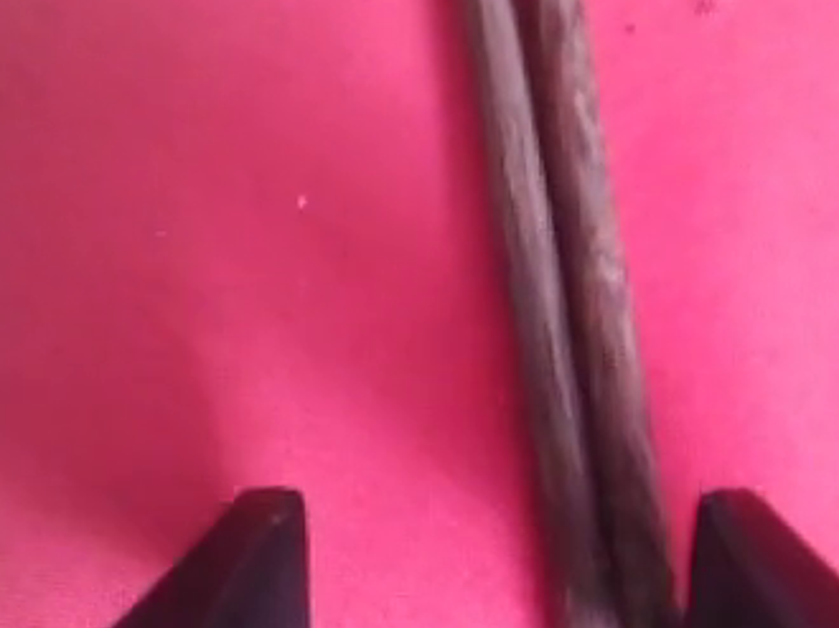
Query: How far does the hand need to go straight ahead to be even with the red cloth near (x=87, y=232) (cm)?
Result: 2.1
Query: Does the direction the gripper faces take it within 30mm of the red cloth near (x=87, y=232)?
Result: no
